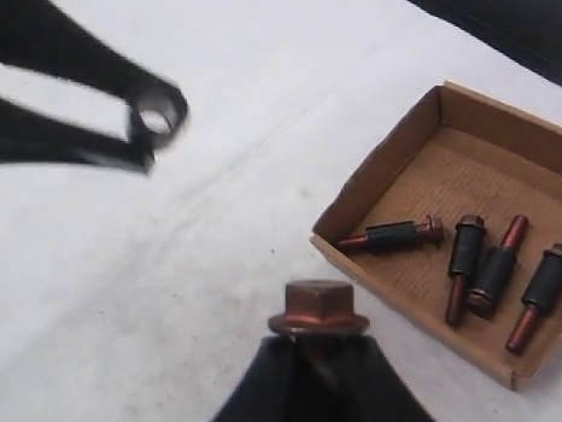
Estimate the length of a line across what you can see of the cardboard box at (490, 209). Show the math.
True span ≈ 15.4 cm
Edges: (411, 319), (552, 125)
Span in the image = √((552 - 411)² + (319 - 125)²) = 240 px
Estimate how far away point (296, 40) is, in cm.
53.5
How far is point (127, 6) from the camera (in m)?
0.62
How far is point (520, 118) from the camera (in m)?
0.39
